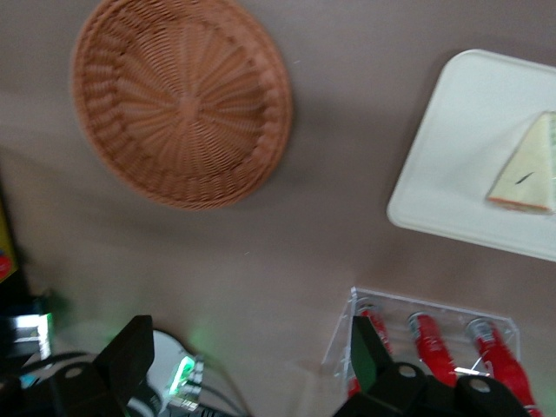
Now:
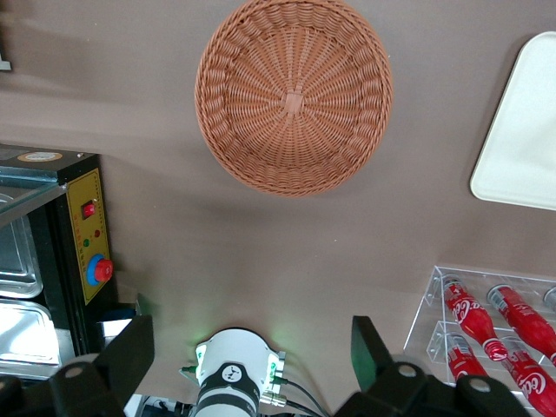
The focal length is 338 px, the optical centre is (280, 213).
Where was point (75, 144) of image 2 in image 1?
out of view
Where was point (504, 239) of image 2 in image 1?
[425, 267]
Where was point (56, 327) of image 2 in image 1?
out of view
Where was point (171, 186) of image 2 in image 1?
[71, 184]
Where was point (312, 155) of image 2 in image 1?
[214, 165]
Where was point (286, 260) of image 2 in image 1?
[197, 268]
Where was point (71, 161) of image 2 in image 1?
out of view
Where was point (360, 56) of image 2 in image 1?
[259, 61]
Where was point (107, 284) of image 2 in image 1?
[10, 278]
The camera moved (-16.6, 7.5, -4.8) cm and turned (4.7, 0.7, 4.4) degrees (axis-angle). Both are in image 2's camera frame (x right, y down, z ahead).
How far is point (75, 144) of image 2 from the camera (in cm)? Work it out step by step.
In image 1: out of view, so can't triangulate
Depth: about 59.5 cm
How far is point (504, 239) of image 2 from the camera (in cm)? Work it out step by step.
In image 1: (425, 267)
Lens distortion: small
With the camera's turn undone = (425, 267) rotated by (-4.7, -0.7, -4.4) degrees = (427, 284)
Parallax in x = 427 - 504 = -77 px
Pixels from centre = 427 - 280 = 147 px
Depth = (focal length * move right - pixels from centre * move ahead) / parallax = (338 * (-16.6) - 147 * (-4.8)) / (-77) = (-5610.8 - (-705.6)) / (-77) = -4905.2 / (-77) = 63.7 cm
